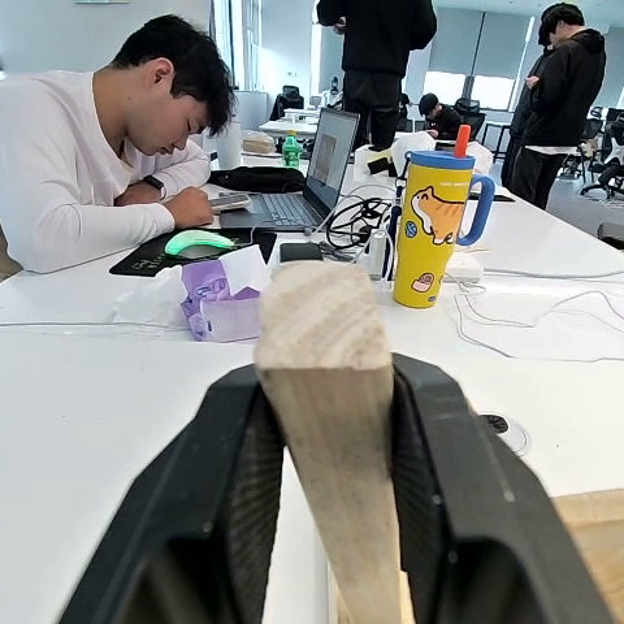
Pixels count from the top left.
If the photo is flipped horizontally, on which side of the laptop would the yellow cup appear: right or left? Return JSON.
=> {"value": "left"}
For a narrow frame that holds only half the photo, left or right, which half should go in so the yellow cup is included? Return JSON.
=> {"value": "right"}
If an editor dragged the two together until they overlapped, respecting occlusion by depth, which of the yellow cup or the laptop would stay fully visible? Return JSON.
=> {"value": "the yellow cup"}
